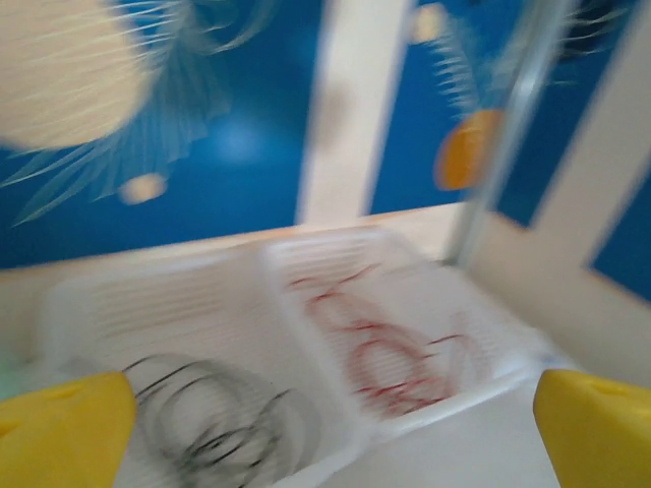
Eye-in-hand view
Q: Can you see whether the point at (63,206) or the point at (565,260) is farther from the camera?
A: the point at (565,260)
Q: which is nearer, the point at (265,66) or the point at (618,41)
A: the point at (265,66)
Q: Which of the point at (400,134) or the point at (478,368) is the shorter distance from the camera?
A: the point at (478,368)
